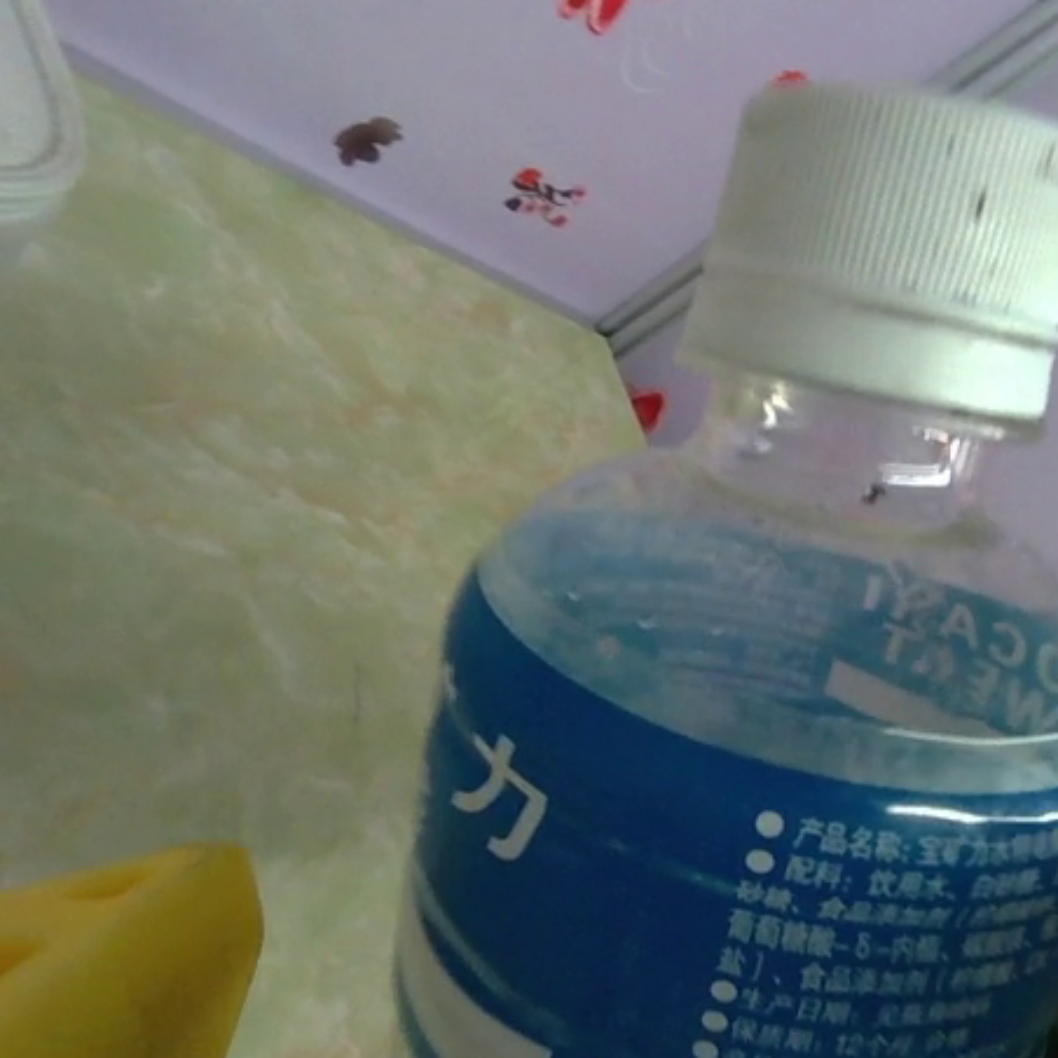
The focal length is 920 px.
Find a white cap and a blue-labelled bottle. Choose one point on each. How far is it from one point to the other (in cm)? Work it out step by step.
White cap: pixel (897, 244), depth ~ 7.1 cm
Blue-labelled bottle: pixel (782, 787), depth ~ 6.2 cm
Offset in the image plane ~ 4.1 cm
Depth offset = 7.1 - 6.2 = 0.9 cm
Distance = sqrt(offset in the image plane**2 + depth offset**2) = sqrt(4.1**2 + 0.9**2) = 4.2 cm
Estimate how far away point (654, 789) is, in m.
0.063
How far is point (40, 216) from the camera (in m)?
0.252
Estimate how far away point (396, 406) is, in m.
0.489
